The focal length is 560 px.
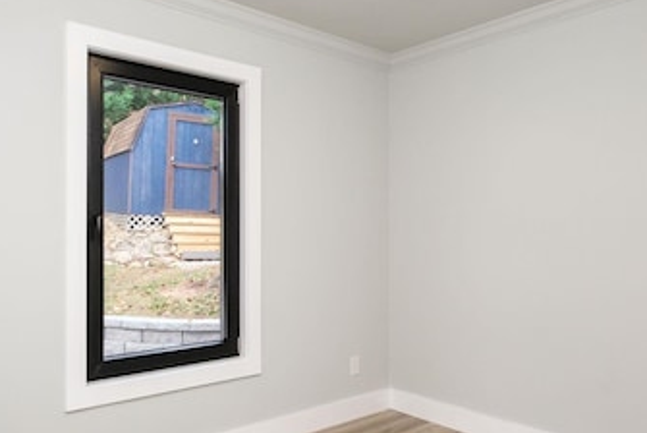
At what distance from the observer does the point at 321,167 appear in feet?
11.9

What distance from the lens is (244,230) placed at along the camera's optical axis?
3.21 meters

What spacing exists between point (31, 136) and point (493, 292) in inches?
105

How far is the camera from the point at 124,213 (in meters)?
2.79

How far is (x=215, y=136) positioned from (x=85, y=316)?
1.27m

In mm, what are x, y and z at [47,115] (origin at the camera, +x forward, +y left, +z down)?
(2457, 1243, -448)

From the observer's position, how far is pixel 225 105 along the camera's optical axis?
3250 millimetres

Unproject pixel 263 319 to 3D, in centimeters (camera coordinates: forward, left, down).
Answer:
(325, 36, 62)

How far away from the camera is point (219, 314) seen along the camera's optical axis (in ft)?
10.5

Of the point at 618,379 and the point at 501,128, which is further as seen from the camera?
the point at 501,128

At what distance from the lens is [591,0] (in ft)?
10.1

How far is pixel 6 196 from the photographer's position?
232 cm

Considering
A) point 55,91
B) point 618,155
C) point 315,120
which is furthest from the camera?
point 315,120

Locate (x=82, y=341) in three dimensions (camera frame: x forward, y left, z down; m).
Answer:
(2.48, 1.13, 0.58)

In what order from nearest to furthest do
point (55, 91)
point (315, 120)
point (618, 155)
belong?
point (55, 91), point (618, 155), point (315, 120)

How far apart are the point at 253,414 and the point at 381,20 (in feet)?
8.02

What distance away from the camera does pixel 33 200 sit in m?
2.40

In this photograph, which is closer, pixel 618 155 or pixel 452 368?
pixel 618 155

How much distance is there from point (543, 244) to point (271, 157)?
1.64 meters

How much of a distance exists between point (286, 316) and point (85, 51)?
182 cm

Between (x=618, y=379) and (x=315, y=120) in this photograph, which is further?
(x=315, y=120)

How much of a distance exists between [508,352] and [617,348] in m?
0.60

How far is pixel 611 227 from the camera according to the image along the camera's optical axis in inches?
118
